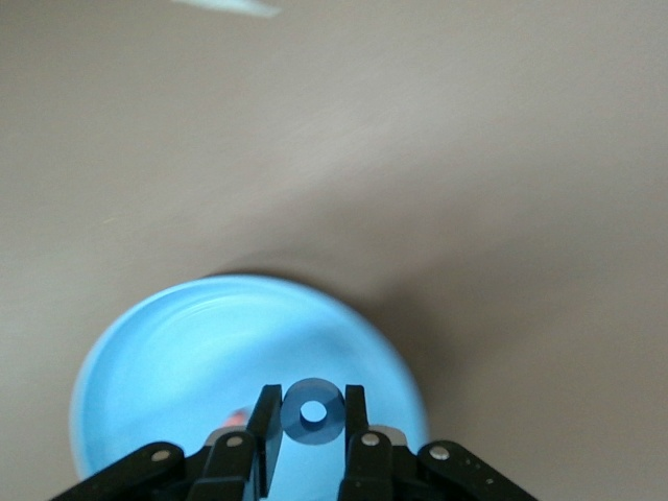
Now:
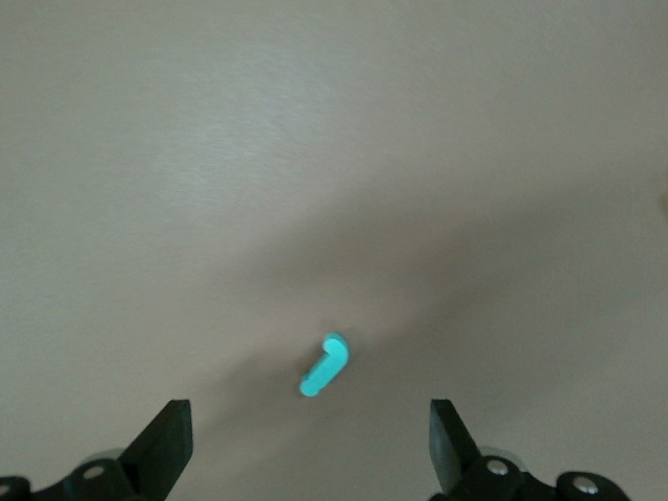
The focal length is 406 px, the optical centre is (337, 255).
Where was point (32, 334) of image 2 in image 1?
[552, 462]
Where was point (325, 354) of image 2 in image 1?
out of view
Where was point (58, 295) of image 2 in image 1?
[583, 434]
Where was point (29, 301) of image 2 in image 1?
[557, 436]
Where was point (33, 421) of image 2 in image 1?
out of view
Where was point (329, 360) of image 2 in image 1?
out of view
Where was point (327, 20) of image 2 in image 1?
out of view
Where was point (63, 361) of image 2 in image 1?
[571, 485]
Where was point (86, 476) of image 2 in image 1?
on the gripper
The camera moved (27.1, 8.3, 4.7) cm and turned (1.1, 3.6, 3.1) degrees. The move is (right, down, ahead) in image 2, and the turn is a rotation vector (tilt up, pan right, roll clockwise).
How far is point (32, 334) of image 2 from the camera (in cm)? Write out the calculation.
Match in image 1: (552, 462)
Lens distortion: small
Without the rotation = (552, 462) rotated by (-1.1, -3.6, -3.1) degrees = (533, 454)
Parallax in x = 533 − 32 = 501 px
Pixels from centre = 533 − 337 = 196 px
Depth = (focal length × move right − pixels from centre × move ahead) ÷ parallax = (406 × 27.1 − 196 × 4.7) ÷ 501 = (11002.6 − 921.2) ÷ 501 = 10081.4 ÷ 501 = 20.1 cm
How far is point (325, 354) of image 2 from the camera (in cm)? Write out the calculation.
Match in image 1: out of view, so can't triangulate
Depth by eye ≈ 20.0 cm
